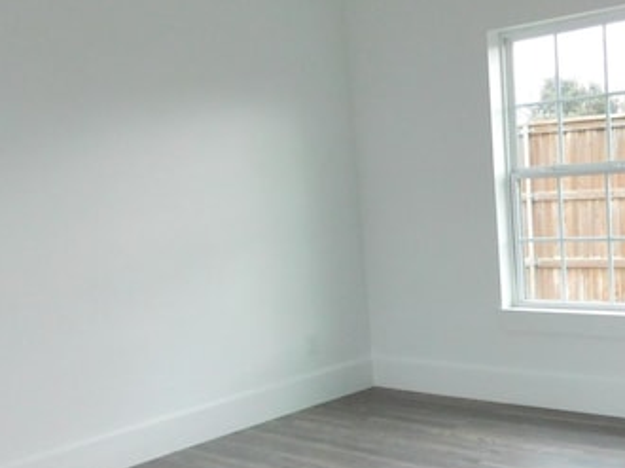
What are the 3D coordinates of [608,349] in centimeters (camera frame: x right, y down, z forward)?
(156, 61, 443)

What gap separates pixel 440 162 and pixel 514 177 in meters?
0.44

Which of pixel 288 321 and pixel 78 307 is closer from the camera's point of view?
pixel 78 307

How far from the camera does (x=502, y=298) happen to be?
484cm

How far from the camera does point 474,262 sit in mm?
4934

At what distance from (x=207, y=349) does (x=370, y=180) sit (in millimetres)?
1552

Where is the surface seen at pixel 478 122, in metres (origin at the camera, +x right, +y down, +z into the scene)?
(0.93, -0.62, 4.84)

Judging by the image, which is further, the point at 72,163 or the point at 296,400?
the point at 296,400

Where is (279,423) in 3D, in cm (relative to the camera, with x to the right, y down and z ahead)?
(-19, 108, 480)

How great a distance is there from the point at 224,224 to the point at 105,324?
92 centimetres

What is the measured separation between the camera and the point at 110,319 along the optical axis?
4.21 m

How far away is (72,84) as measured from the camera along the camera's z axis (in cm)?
412

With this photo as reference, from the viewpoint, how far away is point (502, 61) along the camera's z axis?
485cm

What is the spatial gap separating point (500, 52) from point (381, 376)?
6.93ft

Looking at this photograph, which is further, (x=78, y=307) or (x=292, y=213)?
(x=292, y=213)

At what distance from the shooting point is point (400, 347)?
17.6 ft

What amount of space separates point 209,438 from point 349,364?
1.16 meters

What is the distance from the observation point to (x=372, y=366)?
5512mm

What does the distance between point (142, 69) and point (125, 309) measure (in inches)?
47.7

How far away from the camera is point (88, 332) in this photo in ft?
13.5

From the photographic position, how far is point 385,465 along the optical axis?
3941mm
